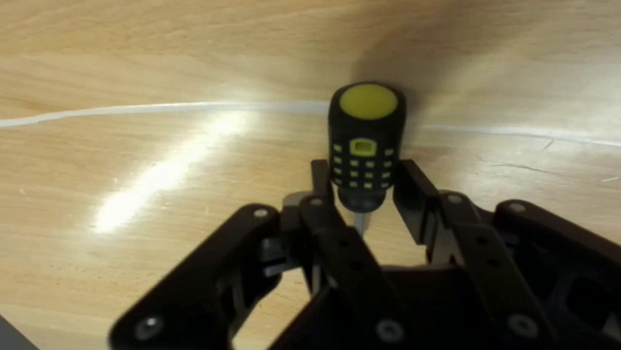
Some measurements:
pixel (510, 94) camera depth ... 16 centimetres
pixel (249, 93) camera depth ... 17 centimetres
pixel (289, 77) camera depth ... 17 centimetres
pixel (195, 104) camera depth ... 18 centimetres
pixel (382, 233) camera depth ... 23 centimetres
